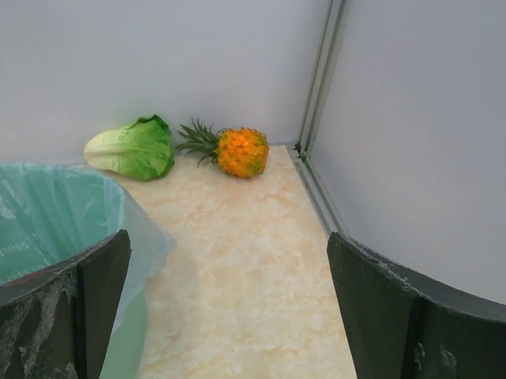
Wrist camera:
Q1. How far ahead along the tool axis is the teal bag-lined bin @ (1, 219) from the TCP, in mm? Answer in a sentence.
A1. Along the tool axis, the teal bag-lined bin @ (1, 219) sits beyond the tool tip by 138 mm.

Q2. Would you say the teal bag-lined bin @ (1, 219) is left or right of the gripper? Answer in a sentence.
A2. To grasp the teal bag-lined bin @ (1, 219), the jaws have to slide left.

